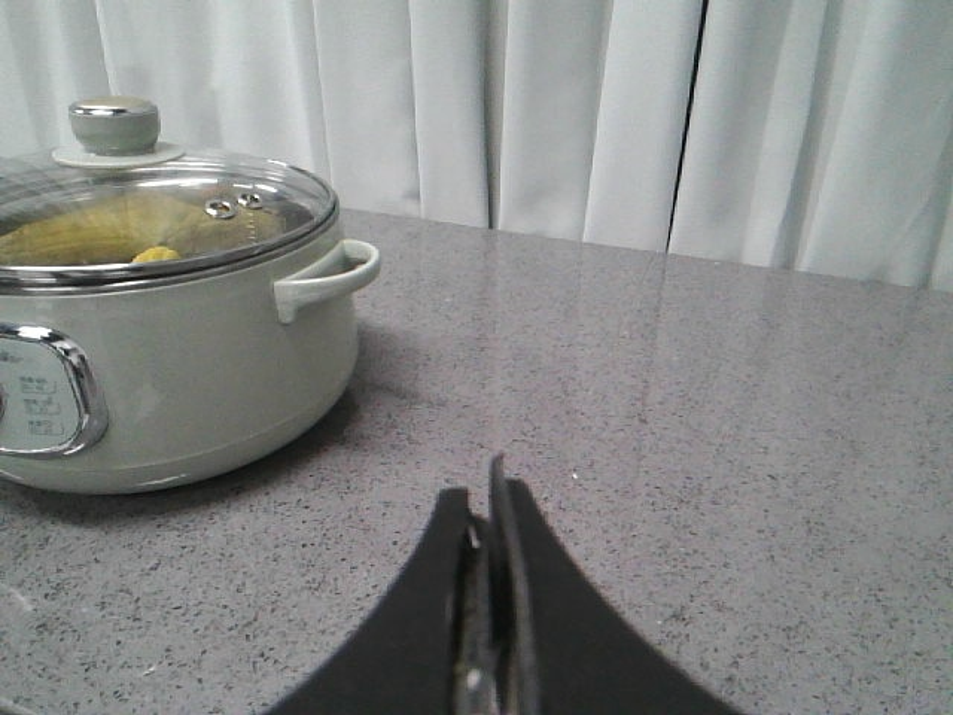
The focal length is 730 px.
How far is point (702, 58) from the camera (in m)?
0.685
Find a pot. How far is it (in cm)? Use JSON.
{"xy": [180, 331], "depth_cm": 36.0}
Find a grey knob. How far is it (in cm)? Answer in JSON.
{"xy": [110, 125], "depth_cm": 46.0}
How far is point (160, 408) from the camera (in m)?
0.372
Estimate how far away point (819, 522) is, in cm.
41.1
